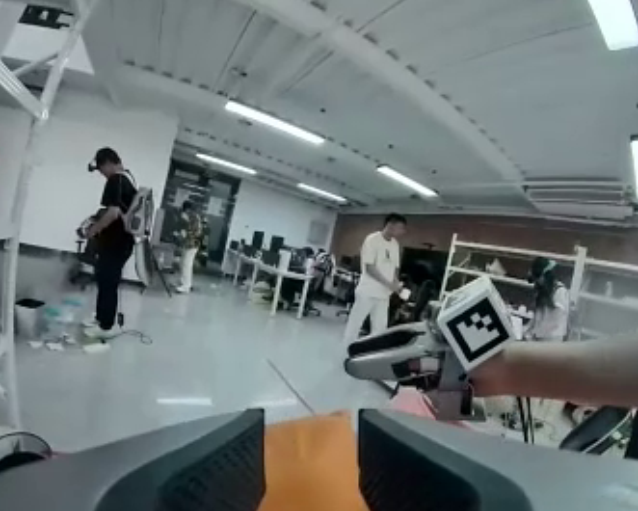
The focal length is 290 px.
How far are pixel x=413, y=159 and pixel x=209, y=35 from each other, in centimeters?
313.6 cm
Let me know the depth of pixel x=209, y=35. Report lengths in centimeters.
224.1 cm
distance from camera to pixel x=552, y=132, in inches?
93.6 in
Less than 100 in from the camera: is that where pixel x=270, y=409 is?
yes
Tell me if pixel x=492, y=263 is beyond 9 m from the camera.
no
